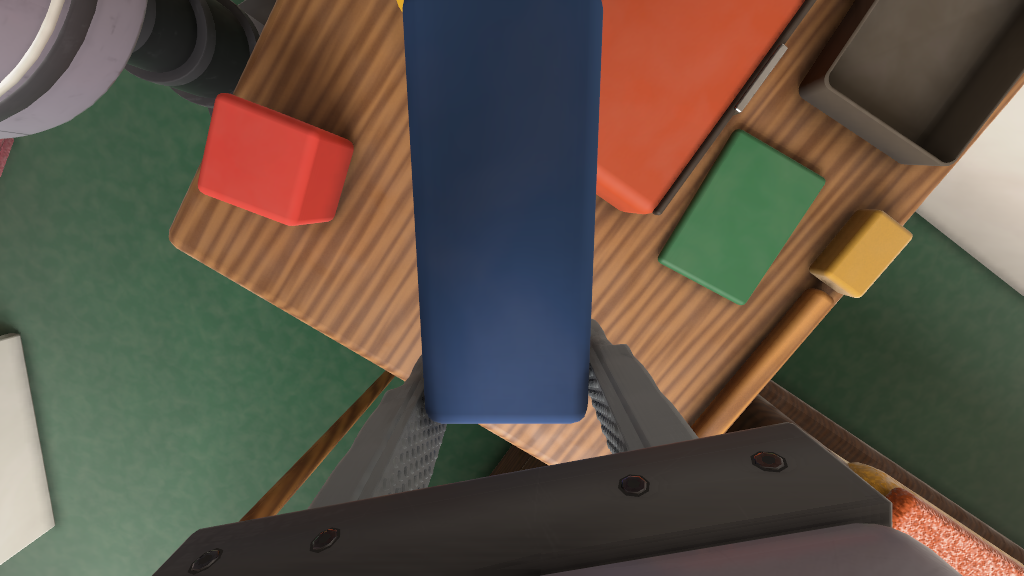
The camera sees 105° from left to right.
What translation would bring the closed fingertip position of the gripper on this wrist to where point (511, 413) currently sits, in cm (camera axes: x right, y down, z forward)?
(0.0, 0.8, -5.4)

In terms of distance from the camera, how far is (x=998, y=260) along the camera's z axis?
3.786 feet

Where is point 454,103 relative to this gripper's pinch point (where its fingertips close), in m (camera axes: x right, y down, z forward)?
(-0.016, -0.083, -0.074)

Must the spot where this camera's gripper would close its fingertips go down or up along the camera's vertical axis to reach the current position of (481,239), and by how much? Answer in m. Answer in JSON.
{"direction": "up", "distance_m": 0.046}

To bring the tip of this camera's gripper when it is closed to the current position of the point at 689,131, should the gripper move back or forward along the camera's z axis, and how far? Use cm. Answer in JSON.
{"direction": "forward", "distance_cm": 13.5}

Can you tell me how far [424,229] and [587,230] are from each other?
1.88 inches

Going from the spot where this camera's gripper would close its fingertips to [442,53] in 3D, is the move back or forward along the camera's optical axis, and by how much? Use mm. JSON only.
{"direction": "back", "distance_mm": 77}

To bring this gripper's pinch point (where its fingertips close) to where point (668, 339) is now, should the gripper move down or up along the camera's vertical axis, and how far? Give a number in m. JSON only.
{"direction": "down", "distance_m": 0.025}

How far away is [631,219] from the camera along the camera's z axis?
417 millimetres

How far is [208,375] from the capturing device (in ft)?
4.237

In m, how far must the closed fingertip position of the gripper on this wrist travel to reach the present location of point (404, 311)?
0.281

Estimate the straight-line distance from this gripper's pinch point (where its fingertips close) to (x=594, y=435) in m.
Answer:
0.336

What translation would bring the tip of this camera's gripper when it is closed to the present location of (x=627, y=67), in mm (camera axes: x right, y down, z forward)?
(89, -203, 125)

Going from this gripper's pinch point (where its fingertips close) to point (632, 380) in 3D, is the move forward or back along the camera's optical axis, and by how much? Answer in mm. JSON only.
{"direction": "back", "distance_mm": 69}

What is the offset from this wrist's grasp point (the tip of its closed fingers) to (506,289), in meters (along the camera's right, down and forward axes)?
(-0.002, -0.032, -0.063)

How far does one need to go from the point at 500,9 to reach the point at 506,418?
0.118 metres

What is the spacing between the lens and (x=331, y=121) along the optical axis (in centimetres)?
39.5

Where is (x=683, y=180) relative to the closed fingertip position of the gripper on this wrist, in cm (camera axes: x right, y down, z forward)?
(13.9, -11.9, 14.1)

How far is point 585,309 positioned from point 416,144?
0.226 ft

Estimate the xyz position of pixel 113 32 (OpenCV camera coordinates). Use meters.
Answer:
(-0.322, -0.206, 0.322)
